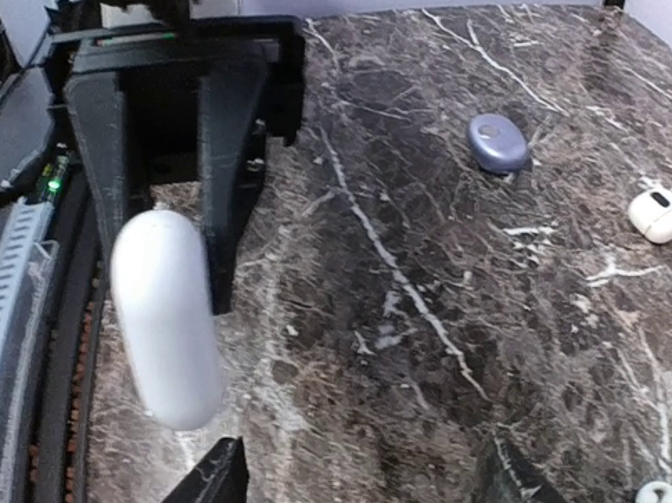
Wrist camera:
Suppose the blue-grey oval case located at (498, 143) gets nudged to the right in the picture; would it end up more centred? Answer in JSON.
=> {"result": "no"}
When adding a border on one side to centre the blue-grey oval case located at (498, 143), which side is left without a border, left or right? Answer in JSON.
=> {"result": "left"}
